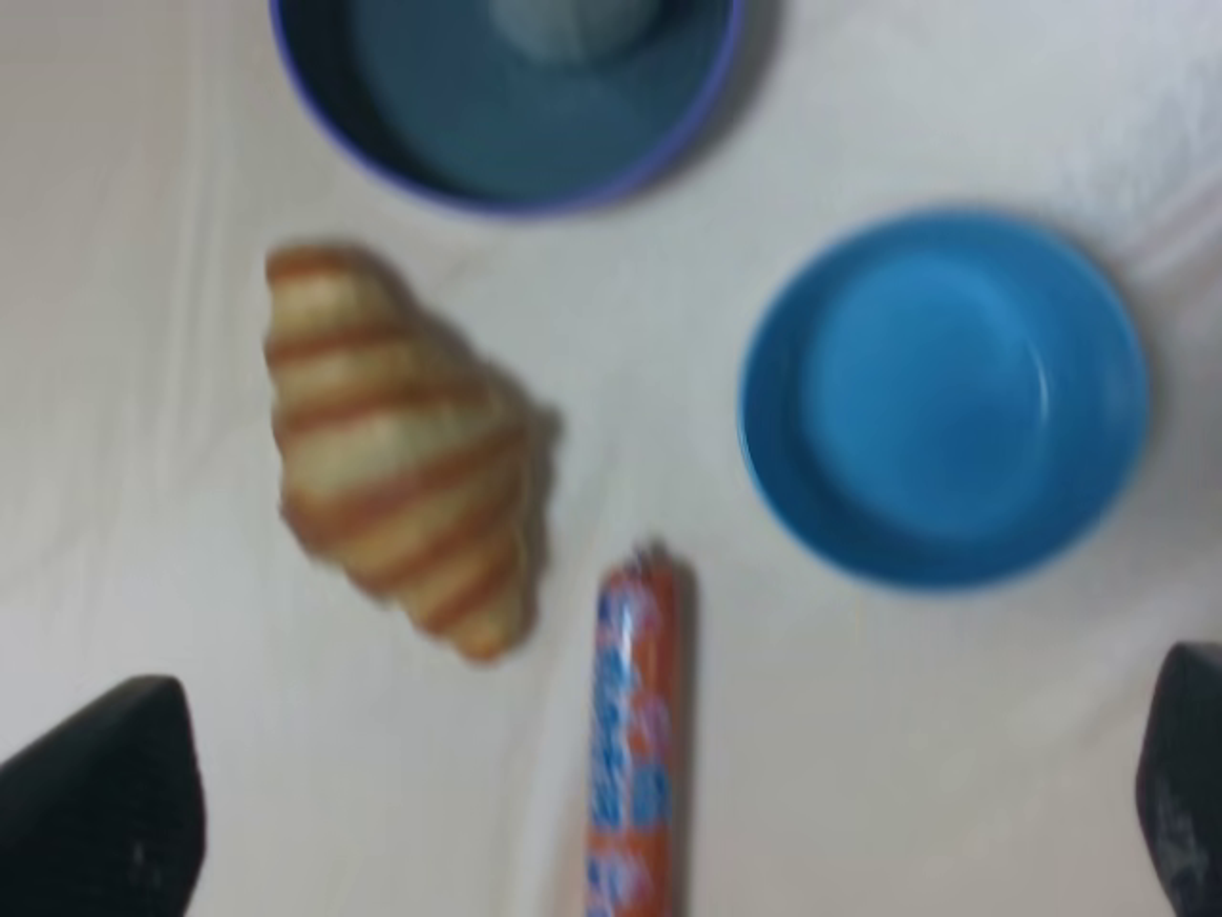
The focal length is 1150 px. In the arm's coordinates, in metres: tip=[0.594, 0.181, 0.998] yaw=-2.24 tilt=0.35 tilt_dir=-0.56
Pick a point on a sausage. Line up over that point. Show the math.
Sausage: at (634, 736)
Going straight down, the gripper lands at: (661, 509)
Offset right in the image ≈ -0.009 m
Offset up in the image ≈ -0.071 m
Image right, in the arm's axes = (cos(yaw), sin(yaw)) = (cos(-2.24), sin(-2.24)) = (-0.620, -0.784)
Image up, in the arm's axes = (-sin(yaw), cos(yaw)) = (0.784, -0.620)
Move = offset right × image right + offset up × image up = -0.009 × (-0.620, -0.784) + (-0.071) × (0.784, -0.620) = (-0.050, 0.051) m
Goal = tip + move = (0.594, 0.181) + (-0.050, 0.051) = (0.544, 0.232) m
Distance to move = √((-0.050)² + 0.051²) = 0.071 m
Lined up to begin with (within 0.02 m)? 0.071 ≥ 0.02, so no
